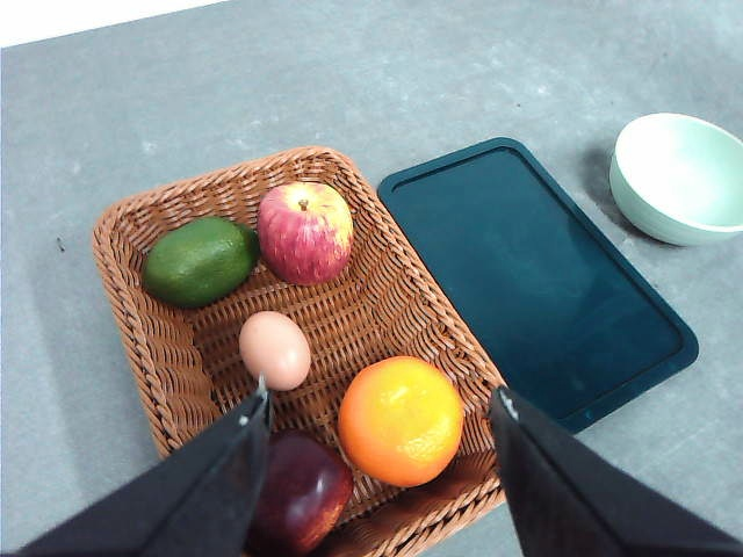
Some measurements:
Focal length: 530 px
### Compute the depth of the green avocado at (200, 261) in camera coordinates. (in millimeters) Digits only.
363

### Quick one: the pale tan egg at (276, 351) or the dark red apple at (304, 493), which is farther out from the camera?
pale tan egg

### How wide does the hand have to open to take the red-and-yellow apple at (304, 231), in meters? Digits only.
0.068

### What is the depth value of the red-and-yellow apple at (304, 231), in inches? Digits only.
14.3

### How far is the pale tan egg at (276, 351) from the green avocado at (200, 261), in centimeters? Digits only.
8.4

